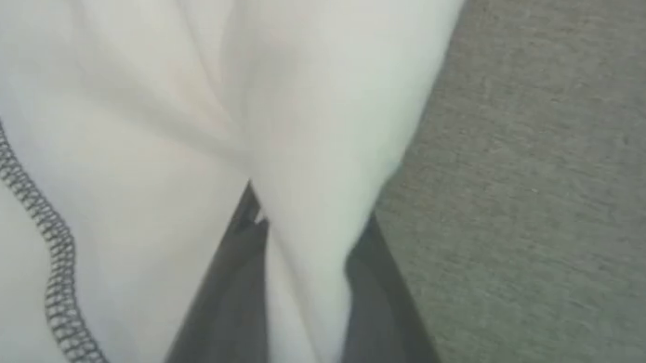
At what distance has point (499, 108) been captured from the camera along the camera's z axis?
0.118 metres

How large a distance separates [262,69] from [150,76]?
3.0 centimetres

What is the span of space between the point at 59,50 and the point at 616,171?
5.69 inches

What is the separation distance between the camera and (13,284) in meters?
0.119

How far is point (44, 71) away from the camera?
0.118m

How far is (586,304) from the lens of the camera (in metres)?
0.109

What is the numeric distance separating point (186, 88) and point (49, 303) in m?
0.066

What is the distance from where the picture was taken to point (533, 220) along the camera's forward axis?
0.371 ft

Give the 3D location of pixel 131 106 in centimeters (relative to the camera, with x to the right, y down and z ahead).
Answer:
(-5.0, -1.9, 11.4)

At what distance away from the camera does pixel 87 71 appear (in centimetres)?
11.6

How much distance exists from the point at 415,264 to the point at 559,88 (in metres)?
0.057

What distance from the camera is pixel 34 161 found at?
0.119m

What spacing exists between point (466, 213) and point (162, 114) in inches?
3.11

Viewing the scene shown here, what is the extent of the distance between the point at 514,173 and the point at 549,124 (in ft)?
0.050

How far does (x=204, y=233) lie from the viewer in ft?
0.373

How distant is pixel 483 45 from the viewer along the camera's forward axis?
0.121 metres

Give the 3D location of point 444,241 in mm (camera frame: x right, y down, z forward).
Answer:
(29, 14, 115)

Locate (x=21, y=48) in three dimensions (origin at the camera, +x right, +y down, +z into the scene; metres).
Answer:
(-0.085, -0.037, 0.119)
